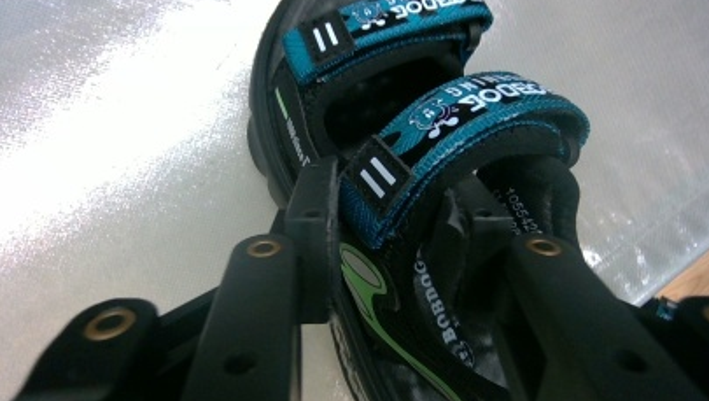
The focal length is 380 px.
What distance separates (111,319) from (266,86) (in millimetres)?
85

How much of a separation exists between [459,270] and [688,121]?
0.201 m

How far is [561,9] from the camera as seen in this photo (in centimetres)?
19.4

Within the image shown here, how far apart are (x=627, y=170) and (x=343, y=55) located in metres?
0.171

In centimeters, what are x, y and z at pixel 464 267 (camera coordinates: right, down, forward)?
(2.4, 1.4, 8.1)

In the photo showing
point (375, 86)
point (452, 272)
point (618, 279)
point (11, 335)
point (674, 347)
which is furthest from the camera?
point (618, 279)

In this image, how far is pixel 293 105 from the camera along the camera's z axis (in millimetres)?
111

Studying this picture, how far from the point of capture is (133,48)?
16.2 cm

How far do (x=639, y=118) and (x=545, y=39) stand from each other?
0.065 metres

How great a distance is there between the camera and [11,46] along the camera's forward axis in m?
0.152

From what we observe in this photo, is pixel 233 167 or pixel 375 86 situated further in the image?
pixel 233 167

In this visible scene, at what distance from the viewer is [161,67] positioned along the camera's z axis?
16.3cm

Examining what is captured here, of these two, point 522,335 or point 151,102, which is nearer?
point 522,335

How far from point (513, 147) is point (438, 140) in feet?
0.064

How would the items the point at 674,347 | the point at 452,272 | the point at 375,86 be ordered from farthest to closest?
the point at 375,86 > the point at 452,272 > the point at 674,347

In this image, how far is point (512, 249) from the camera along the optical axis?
0.251 ft

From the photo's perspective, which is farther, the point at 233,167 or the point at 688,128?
the point at 688,128

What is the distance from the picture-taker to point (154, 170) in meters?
0.162

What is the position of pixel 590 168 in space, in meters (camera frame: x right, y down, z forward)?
(0.120, -0.016, 0.191)

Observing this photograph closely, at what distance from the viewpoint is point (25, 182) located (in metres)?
0.153

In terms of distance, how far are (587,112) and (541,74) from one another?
0.031 meters

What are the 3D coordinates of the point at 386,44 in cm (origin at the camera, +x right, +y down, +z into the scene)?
(0.9, -4.4, 10.6)

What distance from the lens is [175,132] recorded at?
0.164m
